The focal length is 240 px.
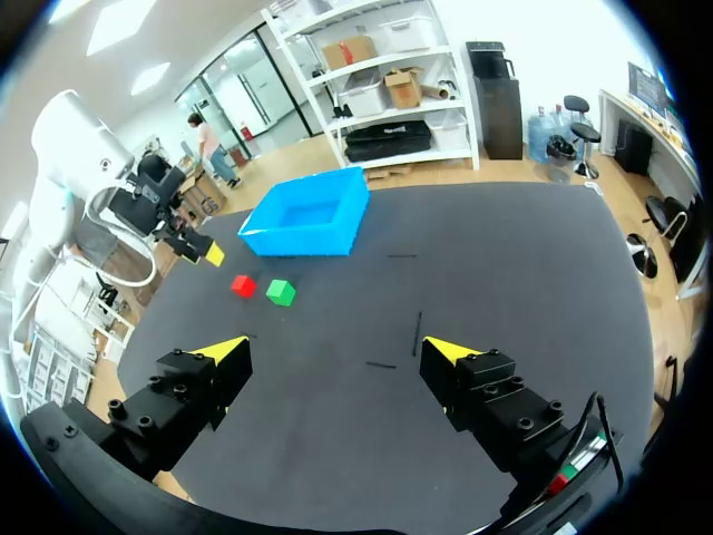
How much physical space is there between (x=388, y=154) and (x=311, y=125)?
7.367ft

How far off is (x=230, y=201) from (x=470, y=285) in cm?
326.5

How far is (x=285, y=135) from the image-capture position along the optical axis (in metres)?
3.571

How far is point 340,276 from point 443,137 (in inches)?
63.88

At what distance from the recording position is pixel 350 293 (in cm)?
33.8

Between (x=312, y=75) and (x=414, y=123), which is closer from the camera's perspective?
(x=414, y=123)

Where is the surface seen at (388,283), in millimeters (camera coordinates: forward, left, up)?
(324, -62, -33)

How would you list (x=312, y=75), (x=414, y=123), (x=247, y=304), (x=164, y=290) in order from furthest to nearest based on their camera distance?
1. (x=312, y=75)
2. (x=414, y=123)
3. (x=164, y=290)
4. (x=247, y=304)

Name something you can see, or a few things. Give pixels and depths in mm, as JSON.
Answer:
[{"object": "box", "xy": [302, 239], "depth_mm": 385}]

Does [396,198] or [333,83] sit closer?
[396,198]

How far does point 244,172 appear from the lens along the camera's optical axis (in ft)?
11.860

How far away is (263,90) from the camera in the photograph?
2.979 meters

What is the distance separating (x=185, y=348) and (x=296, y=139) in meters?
3.938

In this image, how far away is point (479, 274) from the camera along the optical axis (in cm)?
27.4

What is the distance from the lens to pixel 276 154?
138.59 inches

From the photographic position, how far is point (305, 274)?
0.397m

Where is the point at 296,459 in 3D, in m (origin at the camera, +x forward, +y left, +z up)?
(0.198, 0.055, -0.235)

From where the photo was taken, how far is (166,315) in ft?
1.604
